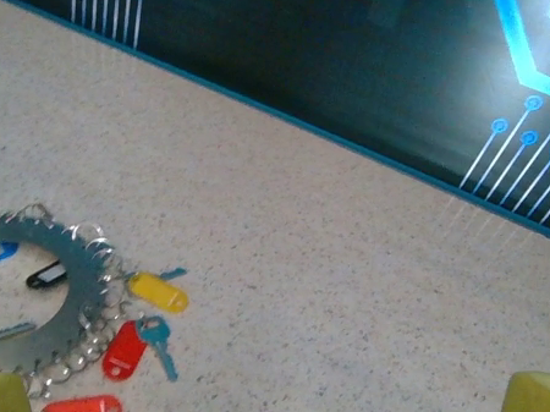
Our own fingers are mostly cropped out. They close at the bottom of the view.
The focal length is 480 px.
> How much left-right adjustment before the fingers are lined up with the keys at (139, 330), in mm? Roughly is fine. Number only. Positive means right.
-86
> how much further does the gripper need to advance to be level with the keys at (139, 330)
Measure in mm. Roughly is fine. Number only.
203
